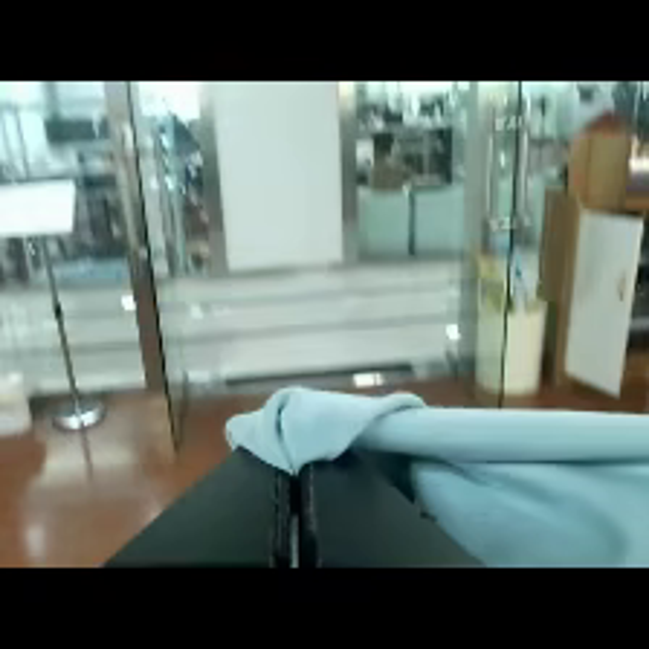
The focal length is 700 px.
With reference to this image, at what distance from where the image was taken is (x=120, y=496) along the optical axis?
4.010 ft

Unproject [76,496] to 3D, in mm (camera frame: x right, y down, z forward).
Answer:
(-400, 286, 1232)

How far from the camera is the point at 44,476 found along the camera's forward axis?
1.300 meters

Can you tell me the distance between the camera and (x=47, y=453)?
1379mm

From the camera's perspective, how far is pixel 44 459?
135.8cm

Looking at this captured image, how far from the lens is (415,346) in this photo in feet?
5.290

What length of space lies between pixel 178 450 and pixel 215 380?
28.1 cm

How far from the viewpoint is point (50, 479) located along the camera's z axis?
1.291 meters

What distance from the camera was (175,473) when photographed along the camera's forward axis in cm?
127.9

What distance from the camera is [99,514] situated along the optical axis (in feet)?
3.856

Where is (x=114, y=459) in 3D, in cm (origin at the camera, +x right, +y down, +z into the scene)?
(-36.2, 23.8, 133.9)

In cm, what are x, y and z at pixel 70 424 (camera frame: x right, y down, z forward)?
(-48.8, 18.7, 146.6)

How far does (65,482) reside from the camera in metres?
1.275
